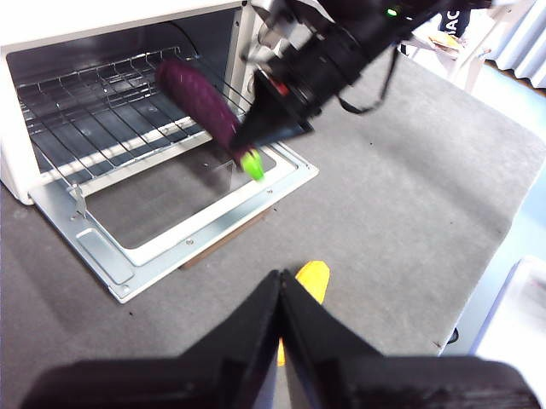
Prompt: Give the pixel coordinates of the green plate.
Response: I can't see the green plate here.

Prompt: Report the depth value at point (16,244).
Response: It's about 40.0 cm away.

Prompt: please estimate depth for the eggplant at pixel (199,100)
Response: That's 43.3 cm.

